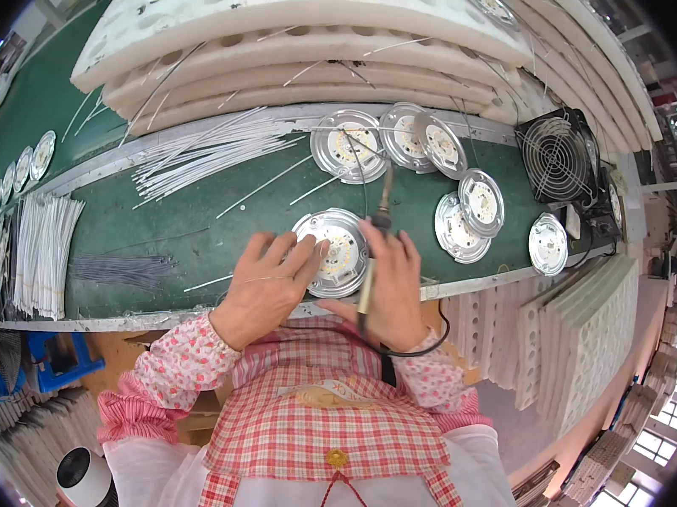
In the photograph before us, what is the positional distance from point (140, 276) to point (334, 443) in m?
0.31

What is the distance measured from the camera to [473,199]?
1.120 feet

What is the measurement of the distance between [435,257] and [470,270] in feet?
0.22

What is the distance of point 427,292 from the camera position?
338 mm

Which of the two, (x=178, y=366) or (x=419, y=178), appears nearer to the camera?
(x=178, y=366)

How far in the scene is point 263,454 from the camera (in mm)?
158

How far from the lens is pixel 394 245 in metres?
0.28

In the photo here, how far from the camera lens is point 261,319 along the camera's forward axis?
24.1 centimetres

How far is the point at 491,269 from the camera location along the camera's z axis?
362 millimetres

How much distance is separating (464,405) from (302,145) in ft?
1.36

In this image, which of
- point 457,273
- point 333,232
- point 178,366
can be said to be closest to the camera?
point 178,366

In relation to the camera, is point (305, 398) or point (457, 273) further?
point (457, 273)

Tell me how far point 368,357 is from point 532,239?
356 millimetres

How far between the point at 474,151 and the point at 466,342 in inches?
32.66

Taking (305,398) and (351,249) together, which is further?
(351,249)

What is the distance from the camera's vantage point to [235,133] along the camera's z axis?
29.3 centimetres

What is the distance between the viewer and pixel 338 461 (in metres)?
0.17

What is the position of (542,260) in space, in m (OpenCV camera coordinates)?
(0.370, 0.008, 0.365)

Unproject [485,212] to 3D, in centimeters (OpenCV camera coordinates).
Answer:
(22.5, -6.5, 34.8)

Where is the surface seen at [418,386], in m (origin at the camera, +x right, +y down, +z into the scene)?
(0.100, 0.163, 0.280)

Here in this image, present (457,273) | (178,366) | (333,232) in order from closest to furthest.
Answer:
(178,366) → (333,232) → (457,273)

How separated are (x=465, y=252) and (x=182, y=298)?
39.4 cm

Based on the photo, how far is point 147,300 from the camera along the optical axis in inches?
10.79
